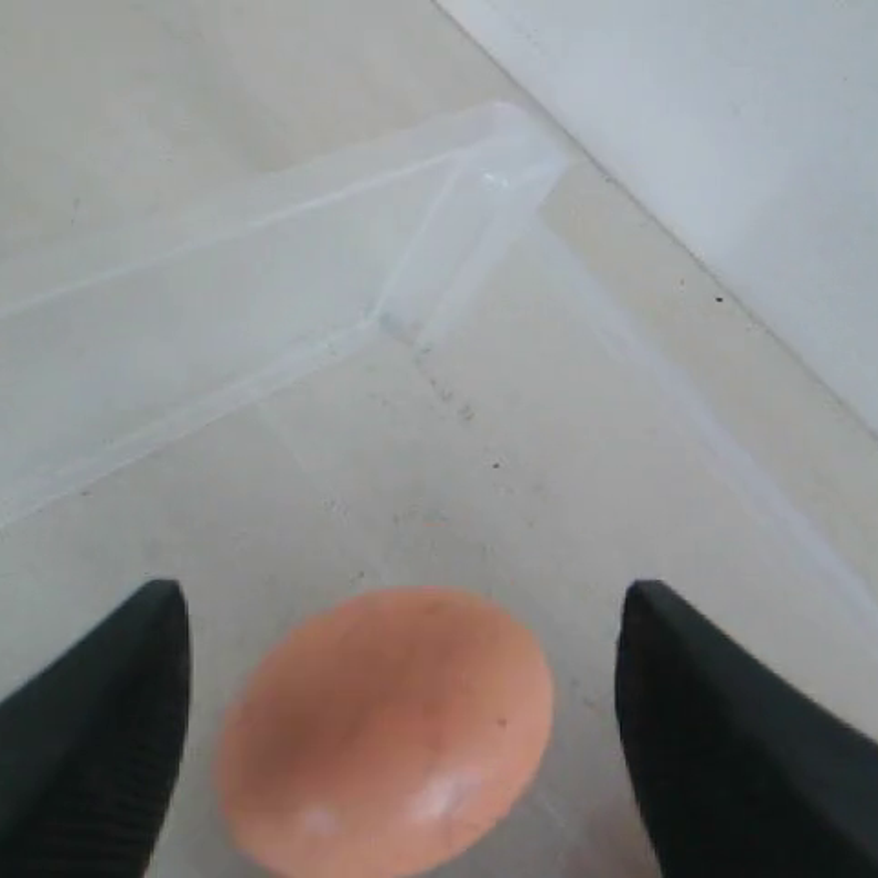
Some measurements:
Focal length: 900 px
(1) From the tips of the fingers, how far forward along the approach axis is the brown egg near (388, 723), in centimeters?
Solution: approximately 1.2 centimeters
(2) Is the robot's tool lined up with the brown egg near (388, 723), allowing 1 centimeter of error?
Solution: no
